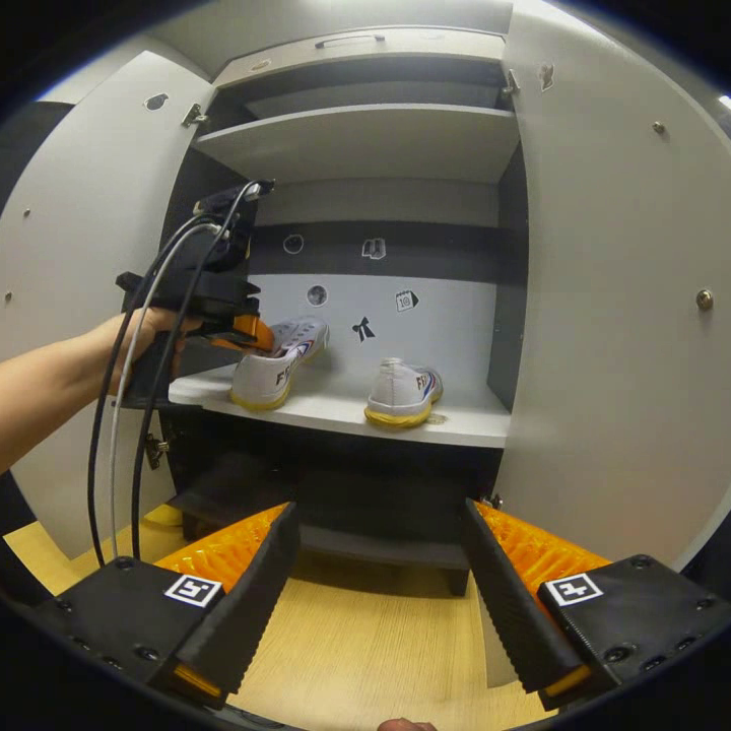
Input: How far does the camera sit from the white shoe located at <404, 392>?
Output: Around 321 mm.
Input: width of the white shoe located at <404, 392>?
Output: Around 64 mm.
